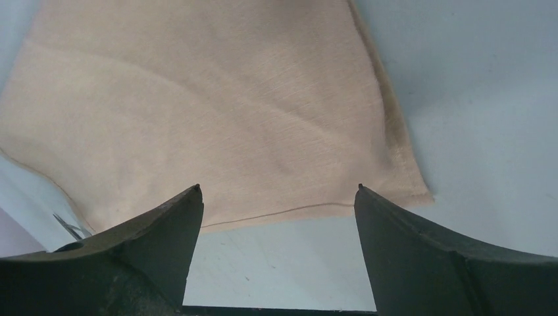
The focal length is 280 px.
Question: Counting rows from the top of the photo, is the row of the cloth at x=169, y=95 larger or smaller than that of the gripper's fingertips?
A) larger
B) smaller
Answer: B

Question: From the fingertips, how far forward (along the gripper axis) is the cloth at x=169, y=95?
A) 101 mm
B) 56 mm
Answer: A

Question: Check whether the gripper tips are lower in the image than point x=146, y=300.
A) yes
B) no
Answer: B

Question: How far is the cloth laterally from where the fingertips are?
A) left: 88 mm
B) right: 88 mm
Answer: A

